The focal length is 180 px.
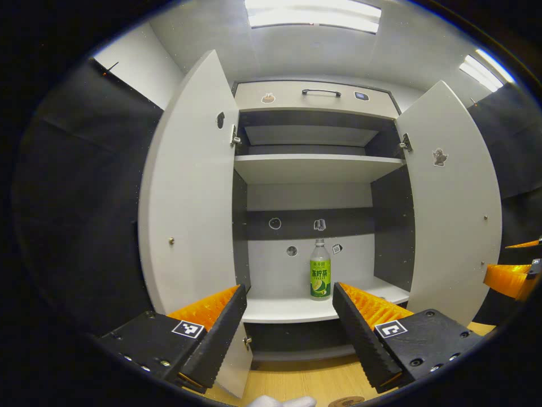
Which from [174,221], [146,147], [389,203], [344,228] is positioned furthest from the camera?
[146,147]

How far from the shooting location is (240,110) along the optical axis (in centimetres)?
39.6

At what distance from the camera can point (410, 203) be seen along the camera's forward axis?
38.3cm

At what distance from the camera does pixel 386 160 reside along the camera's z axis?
1.277 ft

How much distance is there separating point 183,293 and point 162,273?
0.044 m

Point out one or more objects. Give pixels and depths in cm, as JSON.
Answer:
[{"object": "open cabinet", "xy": [320, 169], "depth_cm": 47.2}, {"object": "bottle", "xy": [320, 276], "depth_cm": 42.5}]

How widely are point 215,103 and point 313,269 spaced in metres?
0.476

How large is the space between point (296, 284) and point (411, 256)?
1.288 feet

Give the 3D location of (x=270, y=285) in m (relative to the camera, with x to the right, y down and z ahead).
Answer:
(-0.007, 0.323, 0.574)

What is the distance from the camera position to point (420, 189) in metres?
0.332

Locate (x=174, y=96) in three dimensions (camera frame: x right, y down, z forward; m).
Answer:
(-0.104, -0.123, 0.136)

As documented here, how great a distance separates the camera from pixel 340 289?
125mm

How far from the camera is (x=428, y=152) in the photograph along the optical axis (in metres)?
0.282

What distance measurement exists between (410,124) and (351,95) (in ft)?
0.615

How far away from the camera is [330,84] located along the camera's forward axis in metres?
0.394

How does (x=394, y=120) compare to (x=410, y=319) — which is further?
(x=394, y=120)

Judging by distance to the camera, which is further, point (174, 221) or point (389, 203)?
point (389, 203)

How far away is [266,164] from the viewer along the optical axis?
0.427m
